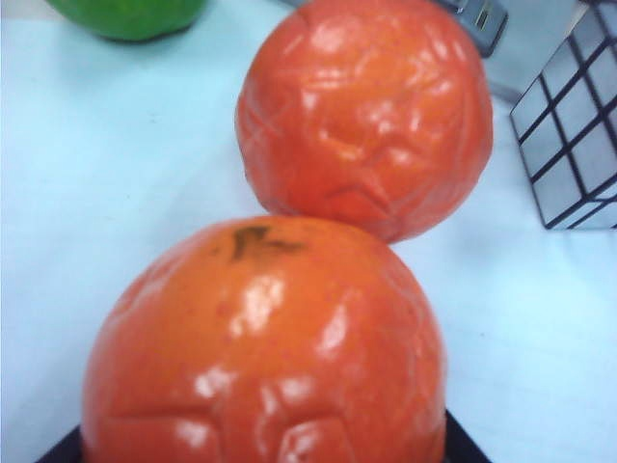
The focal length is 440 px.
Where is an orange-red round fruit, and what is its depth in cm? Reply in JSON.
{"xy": [277, 340], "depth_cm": 7.0}
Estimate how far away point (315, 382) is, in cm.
6.8
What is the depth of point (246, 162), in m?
0.130
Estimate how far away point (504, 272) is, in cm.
16.5
